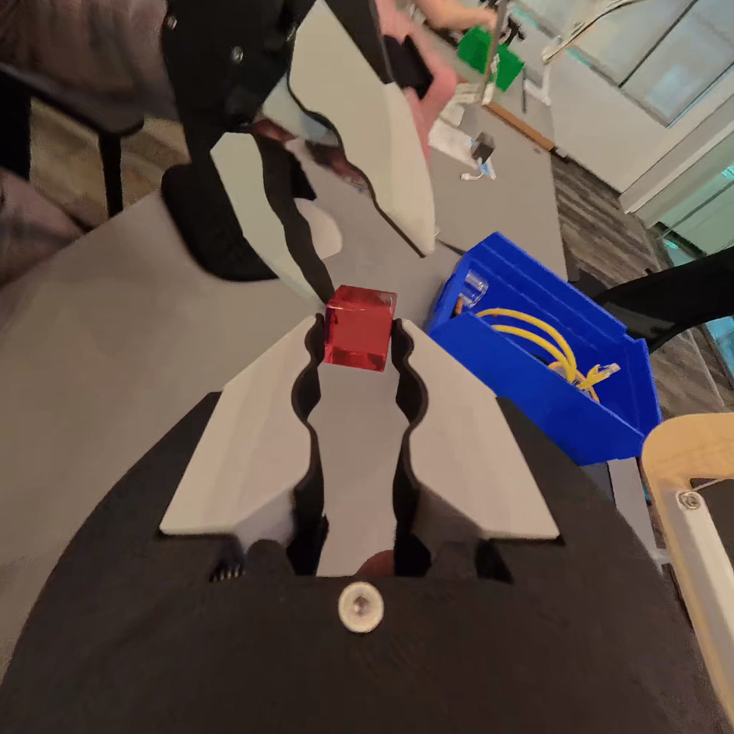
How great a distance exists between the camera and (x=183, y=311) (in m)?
0.356

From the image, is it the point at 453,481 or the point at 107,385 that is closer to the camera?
the point at 453,481

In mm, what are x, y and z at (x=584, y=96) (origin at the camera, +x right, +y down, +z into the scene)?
(2358, -2966, 3983)

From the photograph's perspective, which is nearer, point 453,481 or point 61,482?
point 453,481

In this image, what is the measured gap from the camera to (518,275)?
556 mm

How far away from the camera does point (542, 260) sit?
0.936 meters

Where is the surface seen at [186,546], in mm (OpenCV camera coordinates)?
(-30, 30, 61)

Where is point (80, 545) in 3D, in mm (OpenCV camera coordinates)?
(-48, 29, 60)

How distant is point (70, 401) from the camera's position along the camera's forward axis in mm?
276

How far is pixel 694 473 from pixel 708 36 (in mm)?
5456

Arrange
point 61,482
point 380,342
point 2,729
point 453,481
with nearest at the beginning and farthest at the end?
1. point 2,729
2. point 453,481
3. point 380,342
4. point 61,482

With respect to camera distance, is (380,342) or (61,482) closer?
(380,342)

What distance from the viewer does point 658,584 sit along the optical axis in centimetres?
5.8

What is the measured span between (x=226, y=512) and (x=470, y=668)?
4.4 centimetres

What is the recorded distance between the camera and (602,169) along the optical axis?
174.89 inches

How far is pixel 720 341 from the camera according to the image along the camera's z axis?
323.6cm

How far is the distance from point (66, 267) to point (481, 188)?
39.13 inches

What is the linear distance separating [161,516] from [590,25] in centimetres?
241.6

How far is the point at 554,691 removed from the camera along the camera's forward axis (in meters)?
0.044

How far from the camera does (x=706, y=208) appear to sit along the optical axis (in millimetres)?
4073

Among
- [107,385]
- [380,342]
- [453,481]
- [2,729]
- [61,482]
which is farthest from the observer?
[107,385]

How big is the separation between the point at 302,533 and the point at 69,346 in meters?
0.247

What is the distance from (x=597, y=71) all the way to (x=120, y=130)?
5.209 metres
